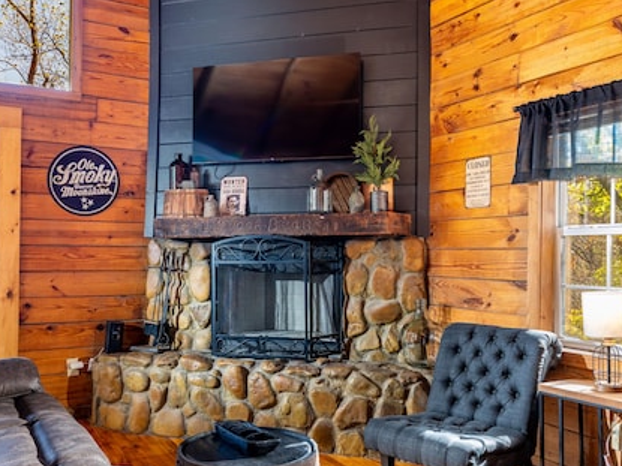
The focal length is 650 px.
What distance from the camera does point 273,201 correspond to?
4.32m

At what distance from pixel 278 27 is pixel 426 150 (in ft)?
4.36

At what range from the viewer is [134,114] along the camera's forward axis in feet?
15.4

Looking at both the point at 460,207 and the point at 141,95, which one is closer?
the point at 460,207

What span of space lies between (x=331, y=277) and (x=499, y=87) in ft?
4.97

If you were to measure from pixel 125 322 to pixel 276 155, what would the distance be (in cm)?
158

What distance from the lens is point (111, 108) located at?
15.2 feet

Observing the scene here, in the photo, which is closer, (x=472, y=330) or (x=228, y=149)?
(x=472, y=330)

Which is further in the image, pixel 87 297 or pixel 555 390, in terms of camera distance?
pixel 87 297

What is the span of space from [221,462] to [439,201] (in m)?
2.53

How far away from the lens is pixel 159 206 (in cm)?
461

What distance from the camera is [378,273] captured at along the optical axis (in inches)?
158

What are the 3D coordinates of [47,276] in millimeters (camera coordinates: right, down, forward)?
(-1815, 299, 4355)

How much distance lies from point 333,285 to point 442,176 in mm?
963

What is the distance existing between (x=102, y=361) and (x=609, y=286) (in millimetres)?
3072

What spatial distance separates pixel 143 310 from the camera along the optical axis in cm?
470

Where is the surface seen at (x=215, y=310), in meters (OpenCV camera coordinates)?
(-0.63, 0.51, 4.22)

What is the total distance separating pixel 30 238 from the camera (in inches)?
169

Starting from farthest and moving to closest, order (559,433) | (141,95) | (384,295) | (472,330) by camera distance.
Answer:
(141,95) → (384,295) → (472,330) → (559,433)

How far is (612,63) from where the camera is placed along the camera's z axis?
119 inches

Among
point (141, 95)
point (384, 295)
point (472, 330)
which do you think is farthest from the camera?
point (141, 95)

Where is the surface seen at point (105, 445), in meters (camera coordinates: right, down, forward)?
(-1.25, 1.29, 3.85)

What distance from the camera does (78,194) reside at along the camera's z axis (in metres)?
4.48
